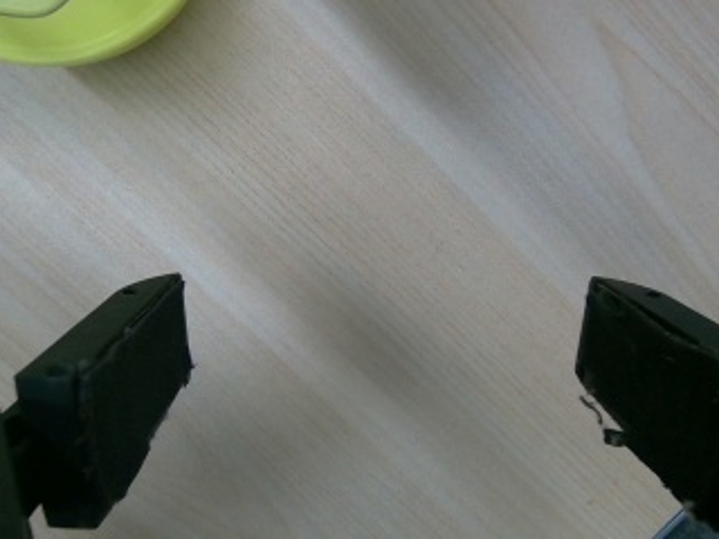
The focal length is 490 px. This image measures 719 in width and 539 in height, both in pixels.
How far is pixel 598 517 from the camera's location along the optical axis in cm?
17.8

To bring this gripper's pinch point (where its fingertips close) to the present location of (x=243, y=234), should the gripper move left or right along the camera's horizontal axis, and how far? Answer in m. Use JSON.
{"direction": "left", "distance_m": 0.041}

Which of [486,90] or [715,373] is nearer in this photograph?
[715,373]

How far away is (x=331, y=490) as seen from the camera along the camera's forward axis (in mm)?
167

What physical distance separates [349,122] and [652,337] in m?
0.11

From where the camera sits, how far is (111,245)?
151mm

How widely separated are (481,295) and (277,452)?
87 millimetres

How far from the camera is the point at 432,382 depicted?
0.17 m

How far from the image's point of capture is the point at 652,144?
0.544ft

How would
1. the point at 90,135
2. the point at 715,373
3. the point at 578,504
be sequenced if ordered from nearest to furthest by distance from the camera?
the point at 715,373 < the point at 90,135 < the point at 578,504

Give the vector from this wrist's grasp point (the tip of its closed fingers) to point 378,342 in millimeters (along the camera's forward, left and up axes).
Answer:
(50, -2, -18)

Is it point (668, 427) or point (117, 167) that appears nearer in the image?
point (668, 427)

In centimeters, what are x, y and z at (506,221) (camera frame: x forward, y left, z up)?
(16.3, -4.8, 1.6)

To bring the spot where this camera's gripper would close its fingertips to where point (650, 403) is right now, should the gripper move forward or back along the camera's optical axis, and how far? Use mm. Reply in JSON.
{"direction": "back", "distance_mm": 35}

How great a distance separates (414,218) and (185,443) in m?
0.11

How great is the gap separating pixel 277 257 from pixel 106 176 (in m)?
0.06

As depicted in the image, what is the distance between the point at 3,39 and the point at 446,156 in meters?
0.13

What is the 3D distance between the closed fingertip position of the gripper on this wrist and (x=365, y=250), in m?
0.05

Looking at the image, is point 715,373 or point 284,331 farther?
point 284,331

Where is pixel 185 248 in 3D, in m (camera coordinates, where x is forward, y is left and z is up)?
(0.153, 0.055, 0.007)

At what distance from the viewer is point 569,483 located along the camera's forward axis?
0.577 feet

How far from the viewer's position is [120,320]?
76mm

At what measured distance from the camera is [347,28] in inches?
5.97

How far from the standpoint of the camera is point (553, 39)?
0.16 metres

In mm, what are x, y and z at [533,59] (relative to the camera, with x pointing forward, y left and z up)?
(159, -56, 68)

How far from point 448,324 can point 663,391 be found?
91 mm

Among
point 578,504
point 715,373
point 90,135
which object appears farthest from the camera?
point 578,504
